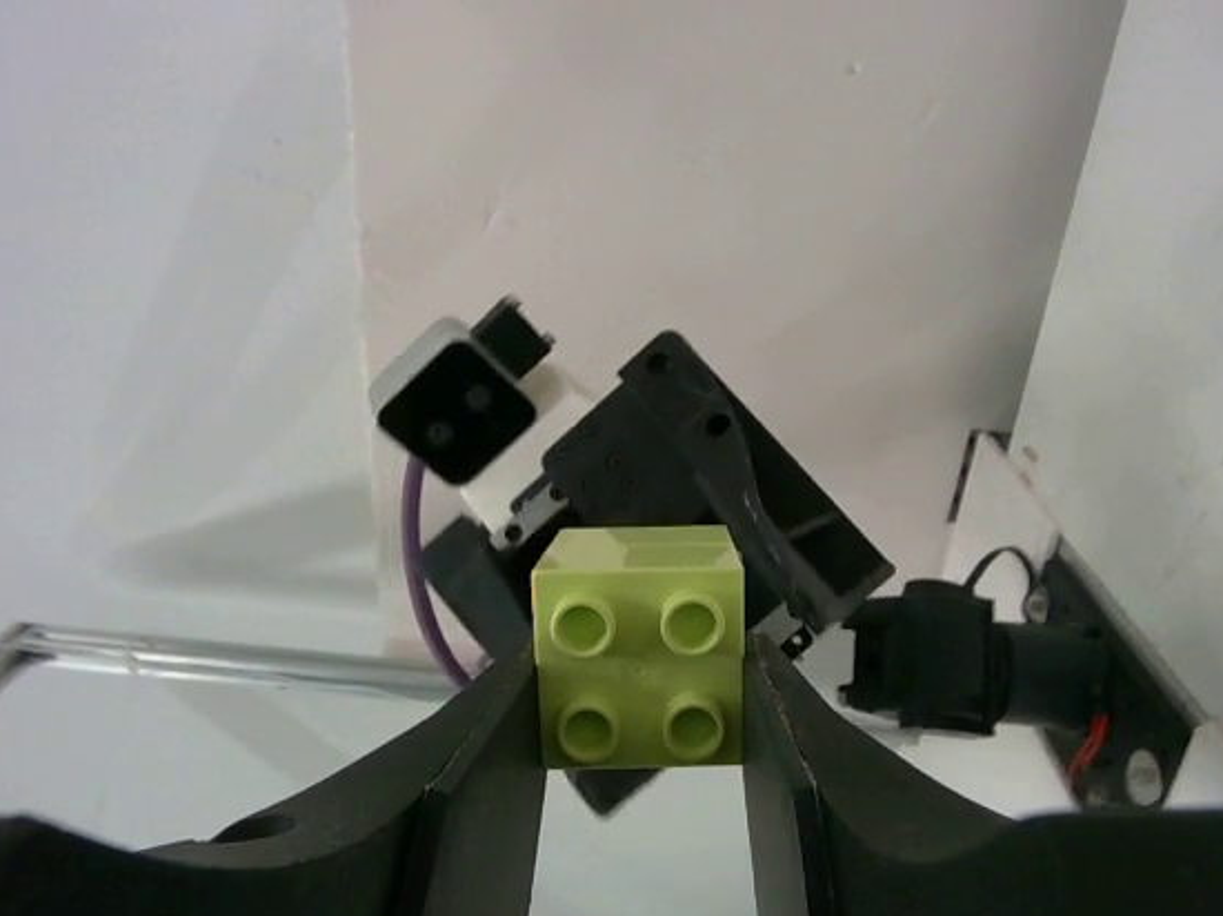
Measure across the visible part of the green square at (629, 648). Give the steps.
Actual size ≈ 3.2 cm
Opposite edges: (534, 648), (743, 648)
Size in pixels = 743 − 534 = 209 px
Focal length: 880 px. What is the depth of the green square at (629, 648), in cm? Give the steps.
Distance from the camera = focal length × actual size ÷ size in pixels = 880 × 3.2 ÷ 209 = 13.5 cm
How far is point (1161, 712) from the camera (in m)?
0.451
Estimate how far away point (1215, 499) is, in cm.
43.2
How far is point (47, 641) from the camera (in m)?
0.864
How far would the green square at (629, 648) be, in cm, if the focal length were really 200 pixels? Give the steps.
Distance from the camera = focal length × actual size ÷ size in pixels = 200 × 3.2 ÷ 209 = 3.1 cm
